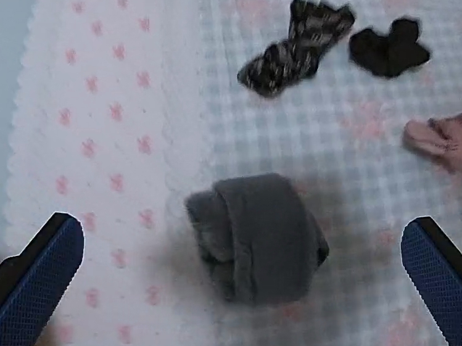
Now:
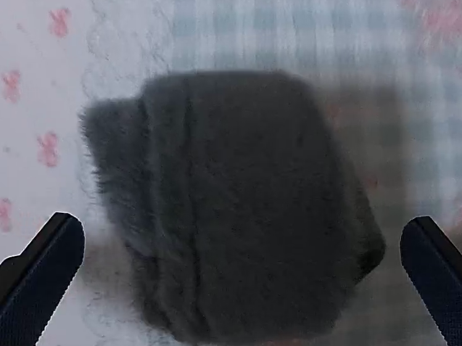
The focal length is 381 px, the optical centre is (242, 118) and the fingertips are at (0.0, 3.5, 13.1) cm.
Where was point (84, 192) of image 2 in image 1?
[170, 240]
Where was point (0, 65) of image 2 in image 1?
[107, 170]
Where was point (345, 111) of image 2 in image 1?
[309, 189]
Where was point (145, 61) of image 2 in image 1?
[201, 168]
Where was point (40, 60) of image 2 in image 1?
[135, 168]
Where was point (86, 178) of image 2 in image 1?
[172, 233]
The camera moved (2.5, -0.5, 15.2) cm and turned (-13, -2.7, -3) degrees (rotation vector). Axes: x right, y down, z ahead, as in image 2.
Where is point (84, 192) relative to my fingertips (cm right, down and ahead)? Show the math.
Same point in image 1: (170, 240)
Lens distortion: too large to triangulate
Depth ≈ 15.6 cm
Right of the camera ≈ -7.0 cm
Down from the camera ≈ 3.3 cm
Offset = (right, down, depth) - fingertips = (-7.0, 3.3, 15.6) - (0.0, 3.5, 13.1) = (-7.0, -0.2, 2.5) cm
Between the fingers? no
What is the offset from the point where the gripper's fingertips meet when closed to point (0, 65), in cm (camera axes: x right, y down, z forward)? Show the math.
Same point in image 1: (107, 170)
Lens distortion: too large to triangulate
Depth ≈ 16.9 cm
Right of the camera ≈ -12.6 cm
Down from the camera ≈ -2.8 cm
Offset = (right, down, depth) - fingertips = (-12.6, -2.8, 16.9) - (0.0, 3.5, 13.1) = (-12.6, -6.3, 3.8) cm
Between the fingers? no
